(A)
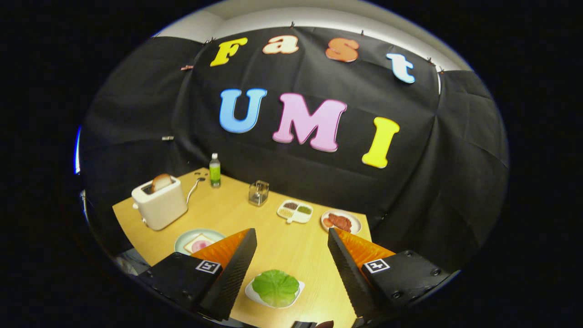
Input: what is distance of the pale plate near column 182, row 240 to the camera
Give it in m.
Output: 0.327 m.
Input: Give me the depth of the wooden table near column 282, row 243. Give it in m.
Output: 0.473 m.
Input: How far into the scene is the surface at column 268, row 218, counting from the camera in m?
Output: 0.609 m.
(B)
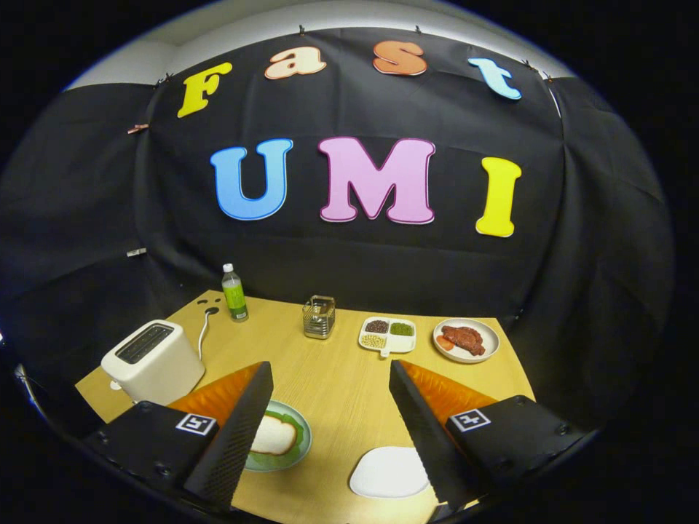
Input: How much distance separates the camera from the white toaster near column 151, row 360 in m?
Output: 0.282 m.
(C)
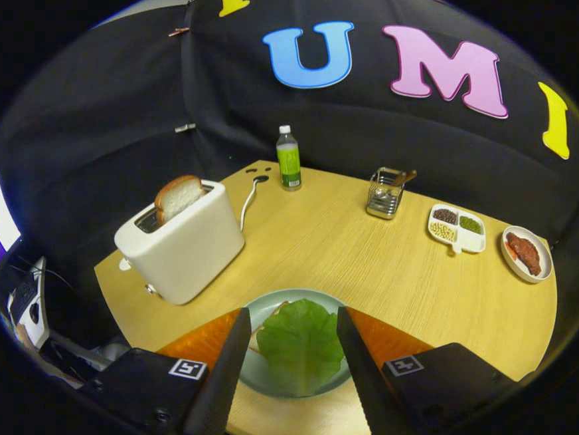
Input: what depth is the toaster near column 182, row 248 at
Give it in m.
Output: 0.314 m.
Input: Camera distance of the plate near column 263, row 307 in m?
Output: 0.307 m.
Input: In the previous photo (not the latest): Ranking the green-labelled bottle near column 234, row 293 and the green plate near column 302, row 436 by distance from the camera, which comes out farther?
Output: The green-labelled bottle.
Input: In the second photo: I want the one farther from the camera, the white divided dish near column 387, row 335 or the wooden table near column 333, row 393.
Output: The white divided dish.
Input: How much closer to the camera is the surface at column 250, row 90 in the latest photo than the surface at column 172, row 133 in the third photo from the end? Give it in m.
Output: 0.157 m.
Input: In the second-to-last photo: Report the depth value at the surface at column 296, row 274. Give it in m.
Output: 0.818 m.
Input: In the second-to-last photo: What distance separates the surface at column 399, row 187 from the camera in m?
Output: 0.665 m.
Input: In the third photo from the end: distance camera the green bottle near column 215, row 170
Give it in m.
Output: 0.723 m.
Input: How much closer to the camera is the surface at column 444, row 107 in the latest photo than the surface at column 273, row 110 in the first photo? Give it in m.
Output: 0.343 m.
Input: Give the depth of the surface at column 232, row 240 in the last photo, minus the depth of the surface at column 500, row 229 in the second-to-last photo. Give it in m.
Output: -0.244 m.
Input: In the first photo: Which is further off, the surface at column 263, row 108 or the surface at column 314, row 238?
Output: The surface at column 263, row 108.
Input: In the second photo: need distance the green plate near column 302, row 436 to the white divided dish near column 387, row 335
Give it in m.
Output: 0.375 m.
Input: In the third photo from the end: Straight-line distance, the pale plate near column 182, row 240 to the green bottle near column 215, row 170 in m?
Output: 0.481 m.
